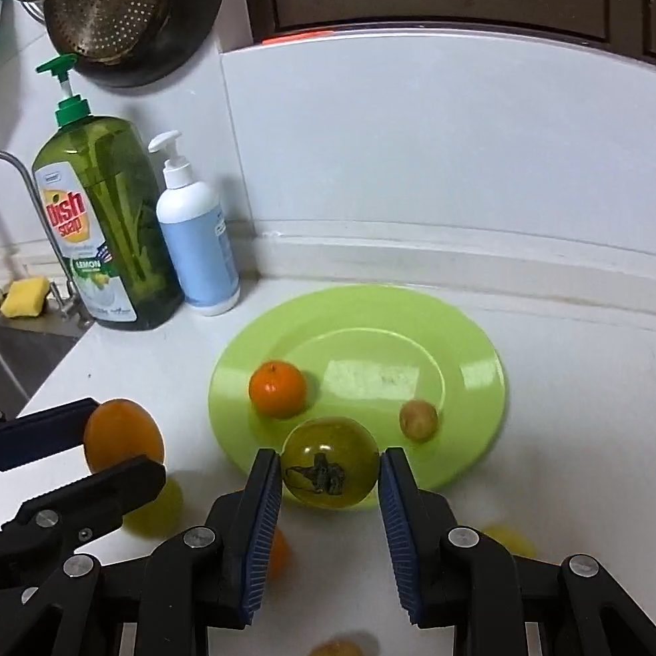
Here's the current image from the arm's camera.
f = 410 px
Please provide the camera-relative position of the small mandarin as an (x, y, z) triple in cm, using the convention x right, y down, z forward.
-3.5, 2.7, 27.9

